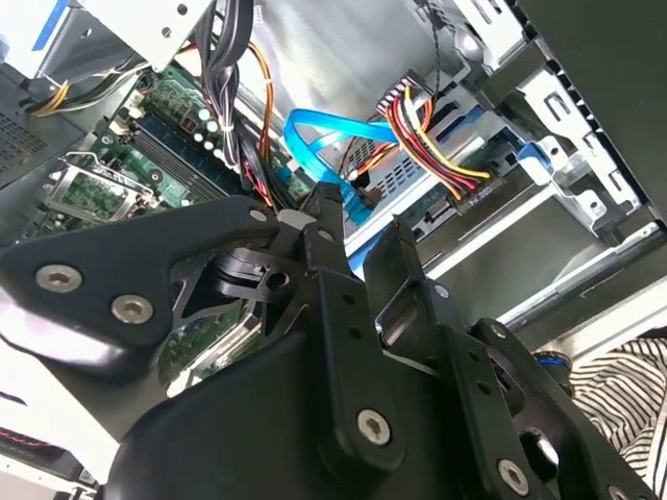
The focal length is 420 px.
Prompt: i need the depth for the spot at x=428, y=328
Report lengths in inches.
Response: 4

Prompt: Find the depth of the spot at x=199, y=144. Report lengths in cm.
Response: 31

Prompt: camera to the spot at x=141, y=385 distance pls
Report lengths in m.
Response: 0.07

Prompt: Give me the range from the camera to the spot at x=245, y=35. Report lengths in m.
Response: 0.18

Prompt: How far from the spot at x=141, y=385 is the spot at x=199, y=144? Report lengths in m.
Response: 0.27

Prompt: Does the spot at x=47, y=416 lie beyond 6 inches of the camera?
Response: no

